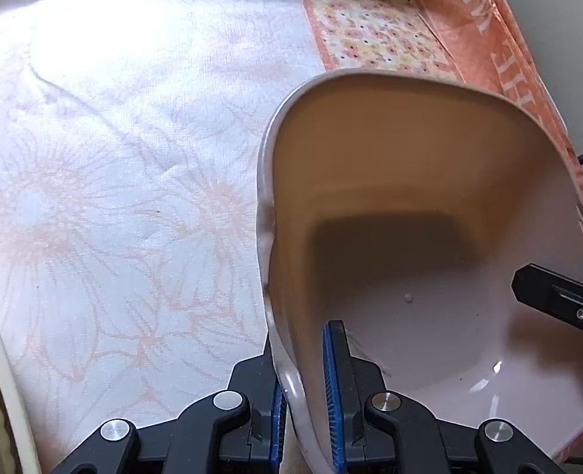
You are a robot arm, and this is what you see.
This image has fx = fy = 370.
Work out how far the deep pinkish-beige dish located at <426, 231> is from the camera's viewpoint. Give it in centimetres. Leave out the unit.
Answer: 17.2
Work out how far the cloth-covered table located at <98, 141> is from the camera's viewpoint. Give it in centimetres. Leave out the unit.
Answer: 14.8
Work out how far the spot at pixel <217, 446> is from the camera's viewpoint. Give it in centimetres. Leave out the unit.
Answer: 6.5
